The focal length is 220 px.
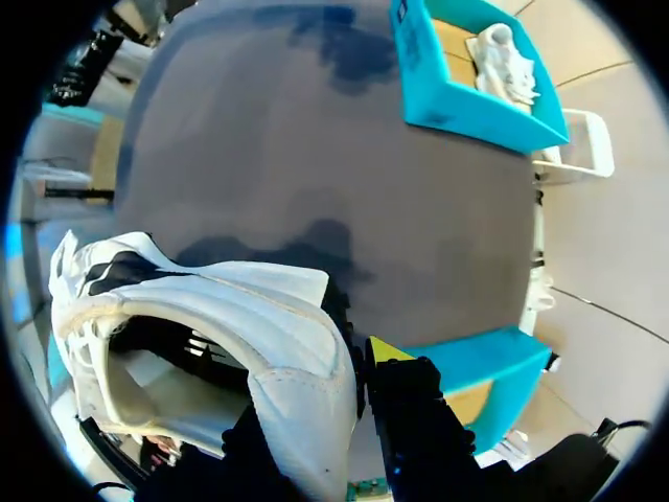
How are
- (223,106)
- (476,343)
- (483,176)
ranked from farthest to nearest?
(476,343) → (483,176) → (223,106)

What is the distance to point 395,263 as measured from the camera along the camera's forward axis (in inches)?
13.90

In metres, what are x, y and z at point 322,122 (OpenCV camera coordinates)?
(-0.043, -0.213, 0.301)

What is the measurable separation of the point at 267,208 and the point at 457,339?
0.437 metres

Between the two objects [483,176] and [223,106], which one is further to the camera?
[483,176]

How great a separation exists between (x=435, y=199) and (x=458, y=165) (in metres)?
0.082

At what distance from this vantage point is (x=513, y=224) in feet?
1.198

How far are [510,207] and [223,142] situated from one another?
556mm

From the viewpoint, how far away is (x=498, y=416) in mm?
373

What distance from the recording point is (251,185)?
1.013ft

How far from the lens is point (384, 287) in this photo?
359 mm

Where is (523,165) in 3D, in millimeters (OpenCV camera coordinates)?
(386, -203, 345)

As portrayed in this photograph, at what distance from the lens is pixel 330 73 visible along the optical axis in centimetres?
28.3

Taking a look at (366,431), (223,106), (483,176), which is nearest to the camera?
(223,106)

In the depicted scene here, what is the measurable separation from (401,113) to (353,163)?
0.129m

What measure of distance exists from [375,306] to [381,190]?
19.0 centimetres

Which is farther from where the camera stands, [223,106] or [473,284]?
[473,284]

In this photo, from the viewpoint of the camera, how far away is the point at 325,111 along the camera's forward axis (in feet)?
0.976

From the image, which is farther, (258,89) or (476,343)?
(476,343)

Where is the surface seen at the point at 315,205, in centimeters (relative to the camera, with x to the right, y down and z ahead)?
(-5.2, -7.8, 32.5)

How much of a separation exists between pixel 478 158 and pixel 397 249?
240 mm

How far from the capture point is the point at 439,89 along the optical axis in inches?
7.58

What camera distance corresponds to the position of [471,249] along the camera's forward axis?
0.364 m
